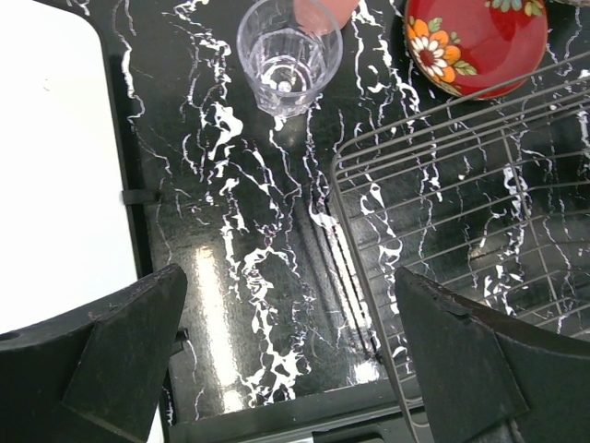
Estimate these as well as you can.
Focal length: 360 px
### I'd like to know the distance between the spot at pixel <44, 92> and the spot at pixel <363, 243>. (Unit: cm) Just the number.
31.7

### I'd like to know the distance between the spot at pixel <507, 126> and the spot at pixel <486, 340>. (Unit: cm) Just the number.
39.2

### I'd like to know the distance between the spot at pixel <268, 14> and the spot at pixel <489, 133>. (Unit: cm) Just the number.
26.5

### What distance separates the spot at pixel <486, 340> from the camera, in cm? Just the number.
8.1

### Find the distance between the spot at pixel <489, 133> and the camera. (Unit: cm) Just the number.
39.3

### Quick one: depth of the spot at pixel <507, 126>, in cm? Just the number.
39.6

